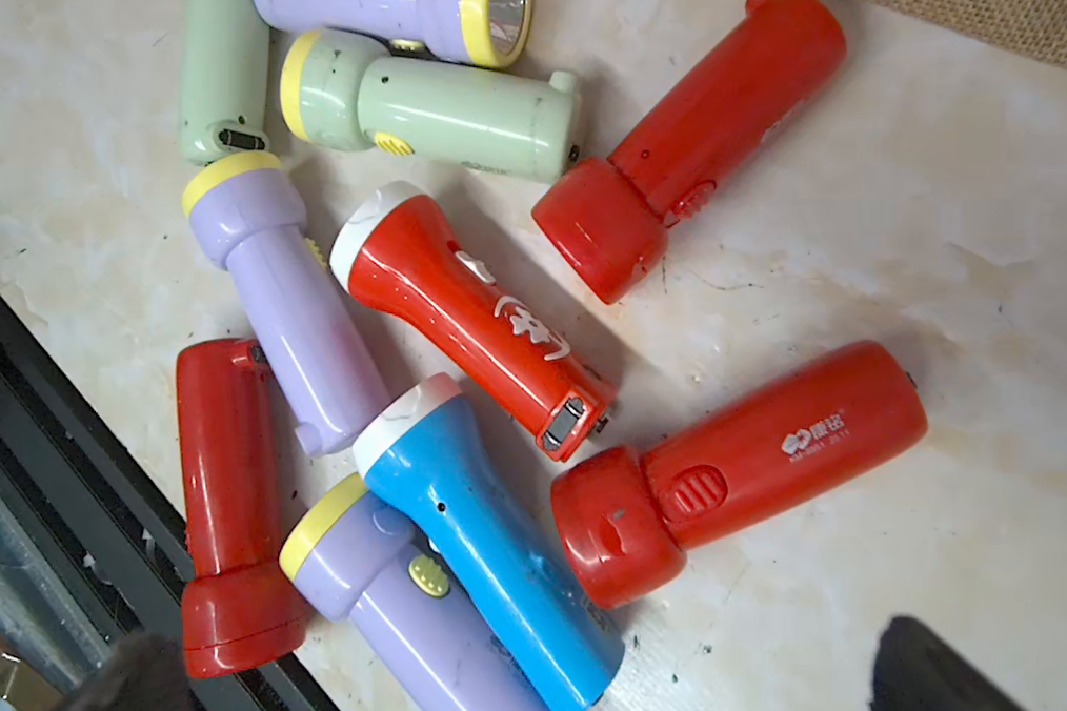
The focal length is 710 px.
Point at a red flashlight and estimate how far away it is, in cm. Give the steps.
Pixel: (838, 415)
Endpoints: (566, 552), (910, 379)
Span in the image = sqrt((910 - 566)^2 + (552 - 379)^2) = 385 px
Physical span ≈ 12.1 cm
Depth = focal length * physical span / span in the image = 710 * 12.1 / 385 = 22.3 cm
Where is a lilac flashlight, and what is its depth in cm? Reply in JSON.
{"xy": [354, 561], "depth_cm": 25.9}
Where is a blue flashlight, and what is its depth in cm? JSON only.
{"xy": [423, 460], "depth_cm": 25.3}
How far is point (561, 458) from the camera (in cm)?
24.9
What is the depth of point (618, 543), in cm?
23.0
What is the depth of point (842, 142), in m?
0.266
